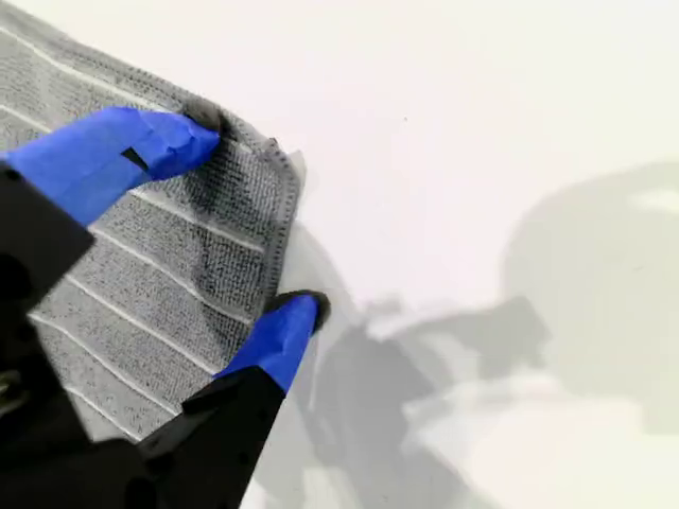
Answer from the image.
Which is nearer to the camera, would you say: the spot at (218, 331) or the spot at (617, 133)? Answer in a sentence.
That would be the spot at (617, 133).
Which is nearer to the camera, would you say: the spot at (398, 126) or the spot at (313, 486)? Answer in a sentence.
That would be the spot at (398, 126).
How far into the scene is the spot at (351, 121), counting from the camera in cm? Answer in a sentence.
It's roughly 13.2 centimetres from the lens.
